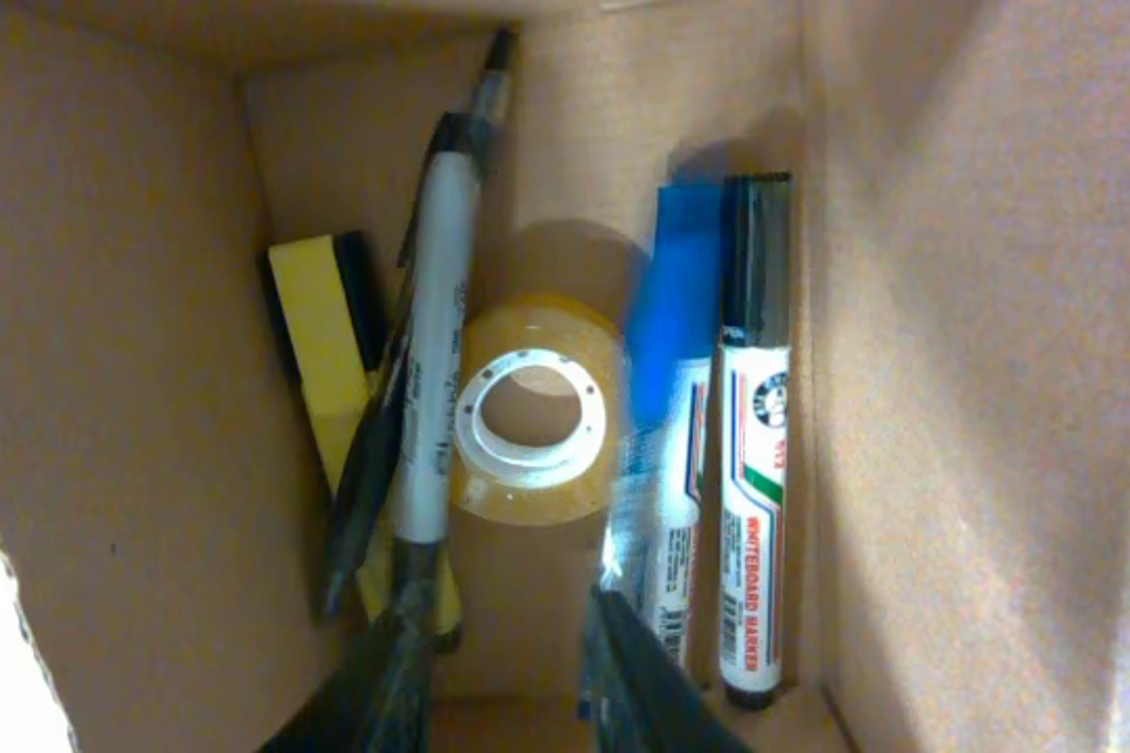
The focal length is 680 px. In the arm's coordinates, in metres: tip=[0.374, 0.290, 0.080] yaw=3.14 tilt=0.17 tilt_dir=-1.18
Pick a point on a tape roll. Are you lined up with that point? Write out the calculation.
Tape roll: pixel (526, 484)
Where the gripper would land: (537, 417)
Error right in the picture ~ -0.002 m
Error up in the picture ~ -0.011 m
Picture right, in the arm's axes = (cos(yaw), sin(yaw)) = (cos(3.14), sin(3.14)) = (-1.000, 0.002)
Picture up, in the arm's axes = (-sin(yaw), cos(yaw)) = (-0.002, -1.000)
Move = error right * picture right + error up * picture up = -0.002 * (-1.000, 0.002) + (-0.011) * (-0.002, -1.000) = (0.002, 0.011) m
Target = tip + move = (0.374, 0.290) + (0.002, 0.011) = (0.376, 0.301) m
Length of the move = sqrt(0.002**2 + 0.011**2) = 0.011 m
Lined up (within 0.02 m)? 0.011 < 0.02, so yes
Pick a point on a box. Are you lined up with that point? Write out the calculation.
Box: pixel (107, 143)
Where the gripper would land: (537, 417)
Error right in the picture ~ -0.071 m
Error up in the picture ~ 0.067 m
Picture right, in the arm's axes = (cos(yaw), sin(yaw)) = (cos(3.14), sin(3.14)) = (-1.000, 0.002)
Picture up, in the arm's axes = (-sin(yaw), cos(yaw)) = (-0.002, -1.000)
Move = error right * picture right + error up * picture up = -0.071 * (-1.000, 0.002) + 0.067 * (-0.002, -1.000) = (0.071, -0.067) m
Target = tip + move = (0.374, 0.290) + (0.071, -0.067) = (0.445, 0.223) m
Length of the move = sqrt(0.071**2 + (-0.067)**2) = 0.098 m
Lined up (within 0.02 m)? 0.098 >= 0.02, so no
